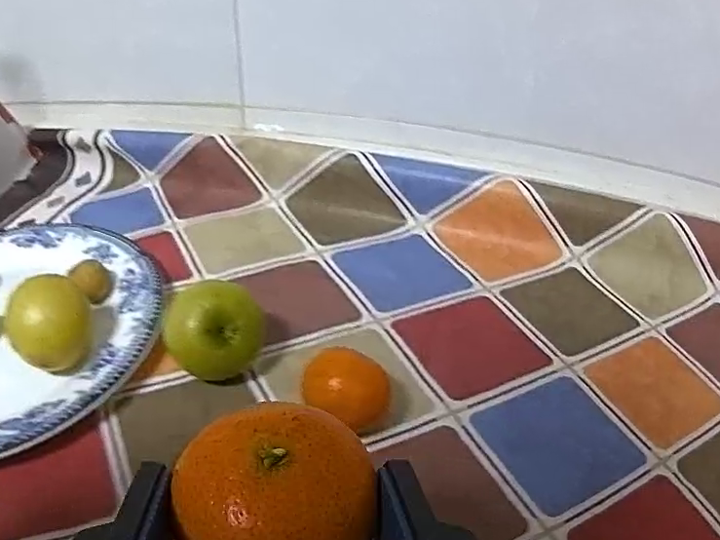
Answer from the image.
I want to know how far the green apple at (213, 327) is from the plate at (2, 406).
12.1 cm
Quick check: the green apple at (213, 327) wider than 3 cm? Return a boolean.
True
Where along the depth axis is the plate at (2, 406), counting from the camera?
Depth: 28.8 cm.
